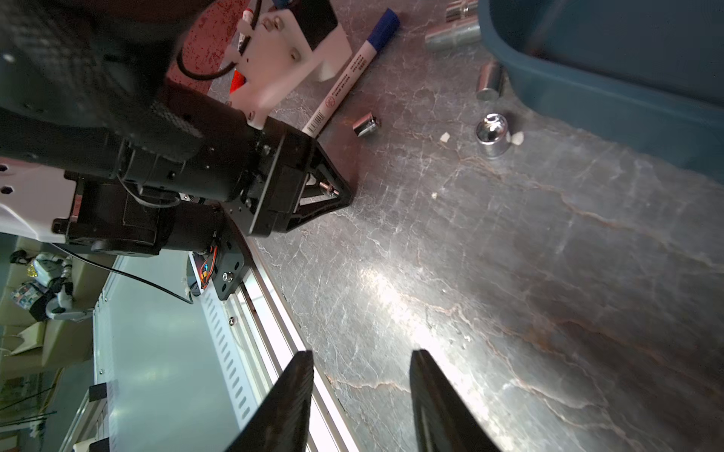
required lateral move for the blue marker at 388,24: Right
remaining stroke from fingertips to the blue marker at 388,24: 0.231 m
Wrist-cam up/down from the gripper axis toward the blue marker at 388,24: Up
